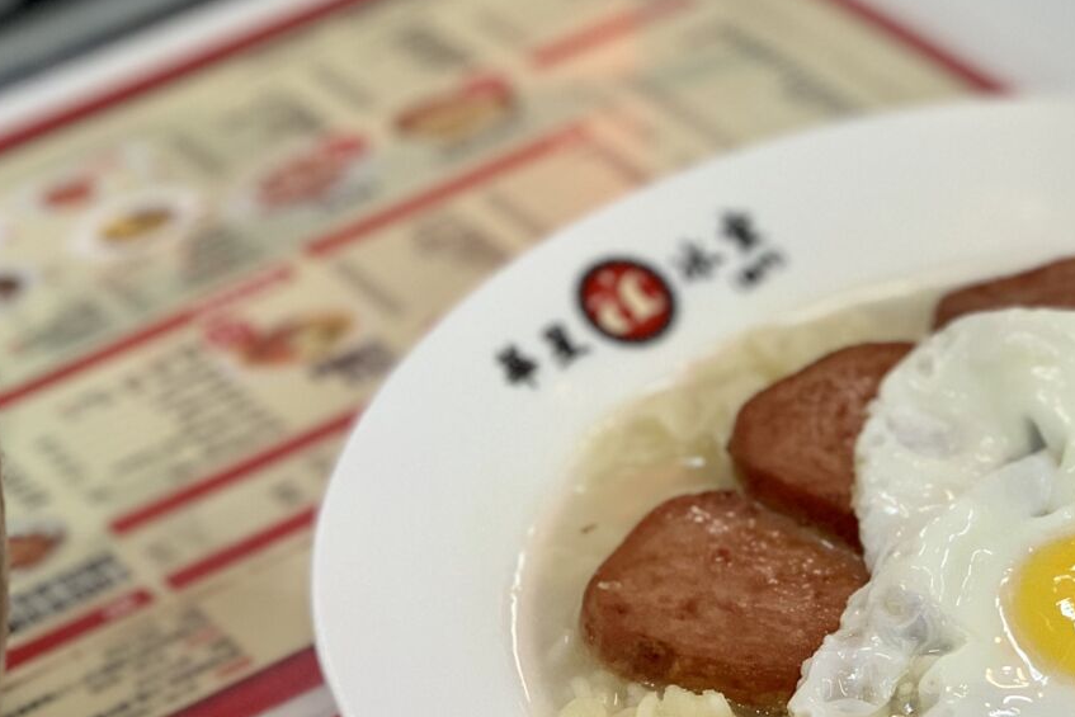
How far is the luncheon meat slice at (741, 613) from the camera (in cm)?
38.3
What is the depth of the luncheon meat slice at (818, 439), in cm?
41.2
